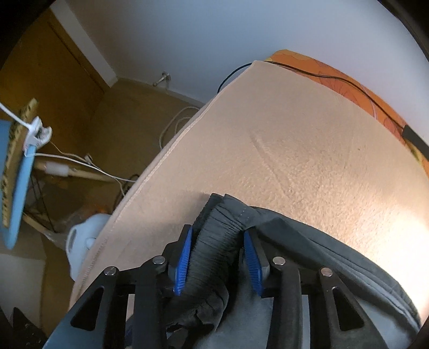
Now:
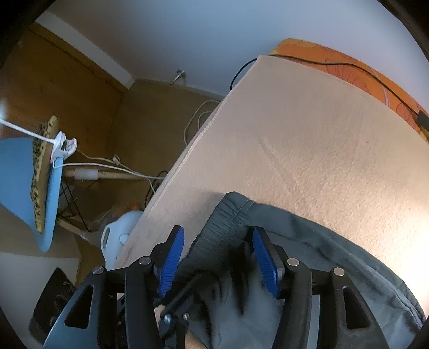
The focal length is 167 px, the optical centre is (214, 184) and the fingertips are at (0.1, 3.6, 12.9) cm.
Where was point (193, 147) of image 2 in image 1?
[178, 141]
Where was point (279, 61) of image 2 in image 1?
[275, 67]
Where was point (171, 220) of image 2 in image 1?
[146, 221]
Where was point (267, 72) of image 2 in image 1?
[262, 75]
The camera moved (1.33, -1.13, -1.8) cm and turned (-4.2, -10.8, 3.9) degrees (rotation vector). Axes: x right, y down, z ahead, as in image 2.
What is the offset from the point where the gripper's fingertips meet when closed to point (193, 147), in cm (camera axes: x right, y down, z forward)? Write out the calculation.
Match in image 1: (178, 141)
Lens distortion: small
Without the rotation = (178, 141) rotated by (4.2, 10.8, -3.9) degrees = (206, 130)
Parallax in y = 130 - 147 = -17 px
Pixels from centre = 130 - 184 = -54 px
Depth = (focal length * move down - pixels from centre * move ahead) / parallax = (167 * (-1.13) - (-54) * (-1.8)) / (-17) = (-188.71 - 97.2) / (-17) = -285.91 / (-17) = 16.8 cm
Right of the camera = (x - centre x) * depth / focal length = (193 - 214) * 16.8 / 167 = -2.1 cm
Down from the camera = (y - centre y) * depth / focal length = (147 - 184) * 16.8 / 167 = -3.7 cm
From the fingertips = (right, down, depth) - fingertips = (-2.1, -3.7, 16.8) - (0.1, 3.6, 12.9) = (-2.2, -7.3, 3.9) cm
Is that point where the fingertips would close? no
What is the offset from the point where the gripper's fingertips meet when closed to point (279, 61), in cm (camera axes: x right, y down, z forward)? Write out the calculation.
Match in image 1: (275, 67)
Lens distortion: large, but it mostly cancels out here
Without the rotation = (275, 67) rotated by (4.2, 10.8, -3.9) degrees = (309, 30)
Parallax in y = 30 - 61 = -31 px
Pixels from centre = 30 - 184 = -154 px
Depth = (focal length * move down - pixels from centre * move ahead) / parallax = (167 * (-1.13) - (-154) * (-1.8)) / (-31) = (-188.71 - 277.2) / (-31) = -465.91 / (-31) = 15.0 cm
Right of the camera ~ 7.9 cm
Down from the camera ~ -14.8 cm
From the fingertips = (right, down, depth) - fingertips = (7.9, -14.8, 15.0) - (0.1, 3.6, 12.9) = (7.8, -18.4, 2.1) cm
Is that point where the fingertips would close? no
